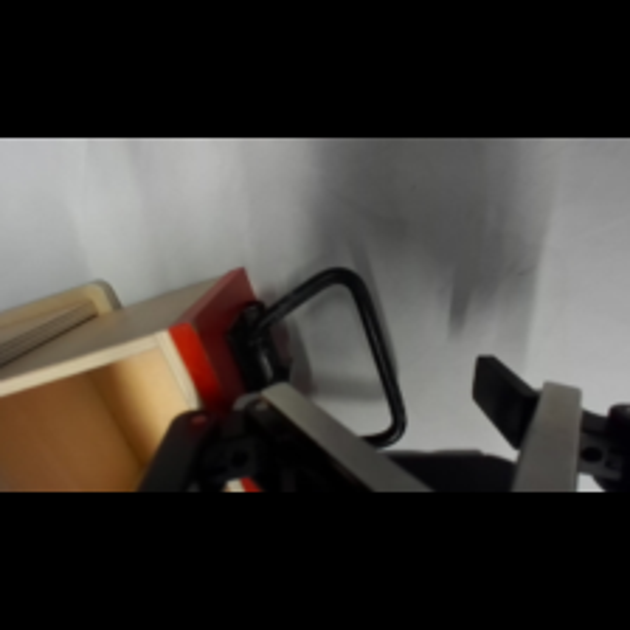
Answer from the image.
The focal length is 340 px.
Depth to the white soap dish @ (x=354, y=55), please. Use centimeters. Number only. not in the image
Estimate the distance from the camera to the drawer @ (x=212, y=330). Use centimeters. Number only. 13.2
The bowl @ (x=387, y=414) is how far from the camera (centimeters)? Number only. not in view
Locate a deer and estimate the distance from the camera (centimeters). deer not found
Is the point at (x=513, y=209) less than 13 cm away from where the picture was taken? no
